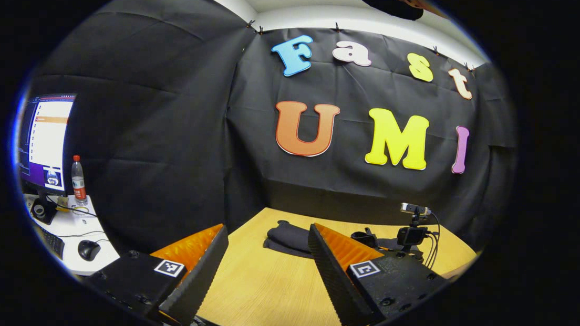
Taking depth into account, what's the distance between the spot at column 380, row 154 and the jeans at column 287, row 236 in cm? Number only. 56.0
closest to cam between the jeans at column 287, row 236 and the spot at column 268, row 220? jeans at column 287, row 236
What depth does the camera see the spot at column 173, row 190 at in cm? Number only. 61.9
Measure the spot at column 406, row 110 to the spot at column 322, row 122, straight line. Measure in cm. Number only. 45.3
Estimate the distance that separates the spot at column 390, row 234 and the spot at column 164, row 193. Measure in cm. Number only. 105.3
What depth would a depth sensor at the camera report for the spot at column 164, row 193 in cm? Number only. 58.7
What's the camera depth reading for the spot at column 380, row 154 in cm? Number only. 69.6
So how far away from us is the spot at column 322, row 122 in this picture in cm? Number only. 74.9
